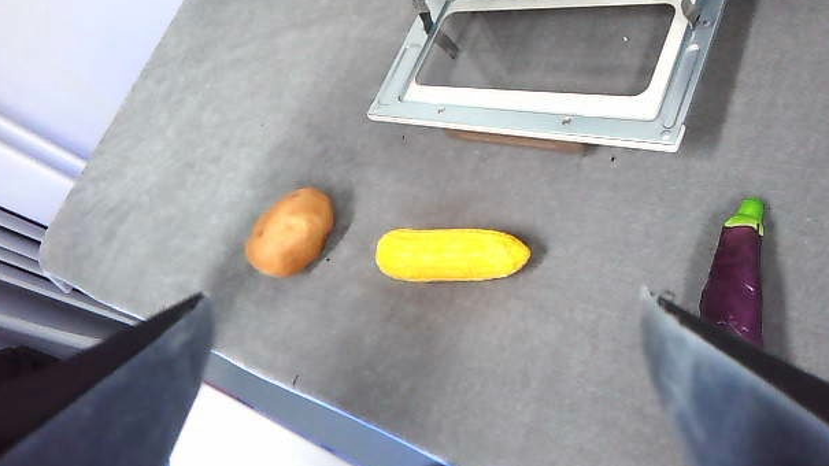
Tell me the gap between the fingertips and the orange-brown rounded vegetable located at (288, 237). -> roughly 44.7 centimetres
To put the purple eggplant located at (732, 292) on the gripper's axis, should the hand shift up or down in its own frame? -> down
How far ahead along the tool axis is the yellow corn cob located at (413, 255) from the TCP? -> roughly 32.3 centimetres
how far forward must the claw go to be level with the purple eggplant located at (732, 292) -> roughly 20.5 centimetres
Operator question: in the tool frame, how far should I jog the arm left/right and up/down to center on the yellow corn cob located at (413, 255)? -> left: 1.6 centimetres, down: 15.5 centimetres
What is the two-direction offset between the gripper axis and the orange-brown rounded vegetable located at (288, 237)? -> left: 13.1 centimetres, down: 17.2 centimetres
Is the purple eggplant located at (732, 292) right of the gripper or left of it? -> right
